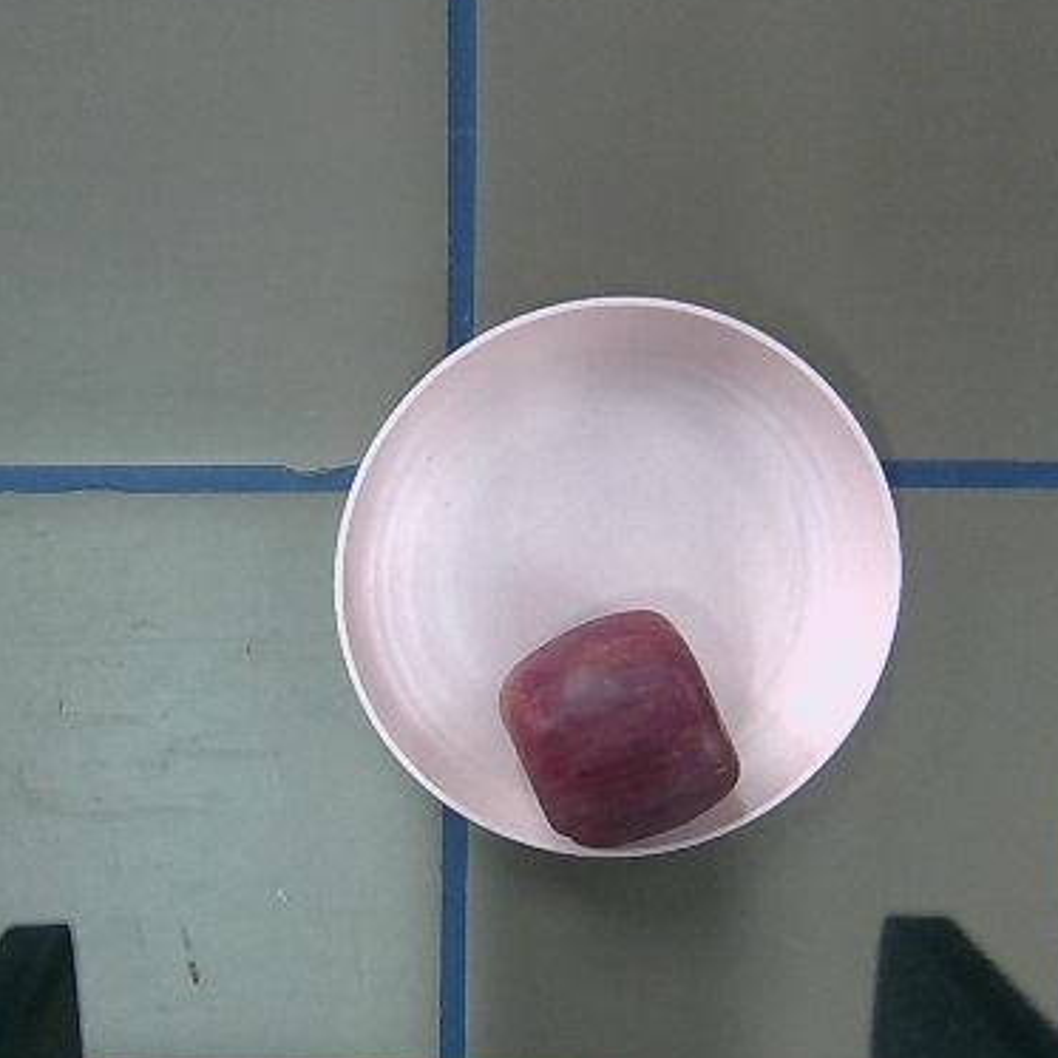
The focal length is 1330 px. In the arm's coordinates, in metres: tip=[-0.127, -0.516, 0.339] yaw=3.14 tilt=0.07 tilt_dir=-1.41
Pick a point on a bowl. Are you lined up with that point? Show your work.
Bowl: at (611, 455)
Going straight down, the gripper lands at: (441, 616)
Error right in the image ≈ 0.062 m
Error up in the image ≈ 0.058 m
Image right, in the arm's axes = (cos(yaw), sin(yaw)) = (cos(3.14), sin(3.14)) = (-1.000, 0.002)
Image up, in the arm's axes = (-sin(yaw), cos(yaw)) = (-0.002, -1.000)
Move = error right × image right + error up × image up = 0.062 × (-1.000, 0.002) + 0.058 × (-0.002, -1.000) = (-0.062, -0.058) m
Goal = tip + move = (-0.127, -0.516) + (-0.062, -0.058) = (-0.189, -0.574) m
Distance to move = √((-0.062)² + (-0.058)²) = 0.085 m
Lined up (within 0.02 m)? 0.085 ≥ 0.02, so no
